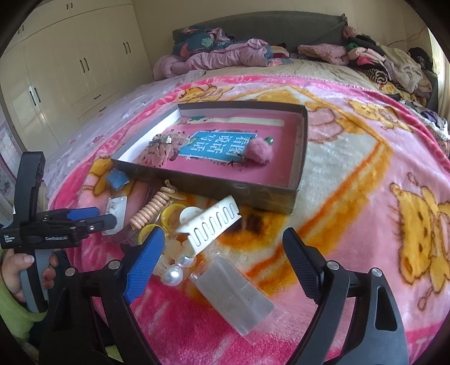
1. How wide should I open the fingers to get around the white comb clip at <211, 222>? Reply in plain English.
My estimate is 0.027 m.
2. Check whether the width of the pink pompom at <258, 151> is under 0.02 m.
Nope.
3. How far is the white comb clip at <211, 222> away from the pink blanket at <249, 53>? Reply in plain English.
About 1.321 m, straight-line.
